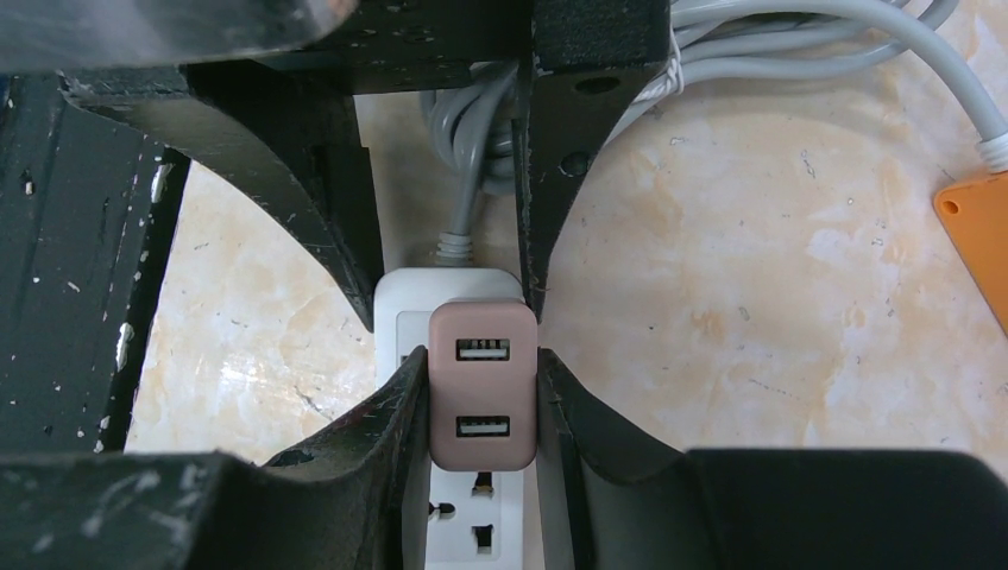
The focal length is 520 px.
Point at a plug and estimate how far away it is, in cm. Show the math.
Location: (484, 333)
Endpoints: (483, 302), (483, 470)
Size in pixels = 470 - 302 = 168 px
True size ≈ 4.0 cm
Distance = focal length × true size / size in pixels = 520 × 4.0 / 168 = 12.4 cm
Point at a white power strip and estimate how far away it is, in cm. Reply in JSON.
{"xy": [417, 290], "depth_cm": 16.1}
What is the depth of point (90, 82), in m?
0.078
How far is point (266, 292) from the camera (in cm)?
19.6
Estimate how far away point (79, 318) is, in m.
0.193
